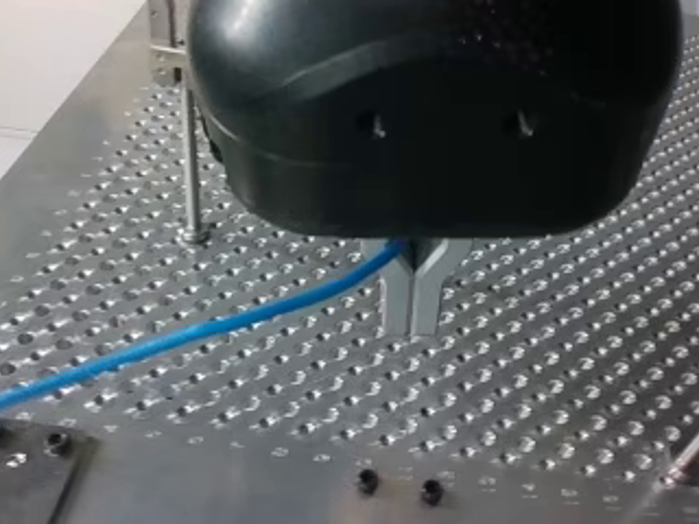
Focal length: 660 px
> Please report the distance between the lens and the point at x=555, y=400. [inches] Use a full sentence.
The range from the camera to the point at x=555, y=400 is 14 inches.
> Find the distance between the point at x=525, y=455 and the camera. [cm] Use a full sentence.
In this image, the depth of the point at x=525, y=455 is roughly 33 centimeters.
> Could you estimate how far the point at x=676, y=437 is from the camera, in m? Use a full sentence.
The camera sees the point at x=676, y=437 at a depth of 0.35 meters.
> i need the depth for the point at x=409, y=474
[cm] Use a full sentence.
The point at x=409, y=474 is at a depth of 31 centimeters.
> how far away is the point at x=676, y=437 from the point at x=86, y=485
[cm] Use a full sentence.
The distance from the point at x=86, y=485 to the point at x=676, y=437 is 29 centimeters.
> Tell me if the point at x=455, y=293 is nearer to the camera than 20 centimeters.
nope
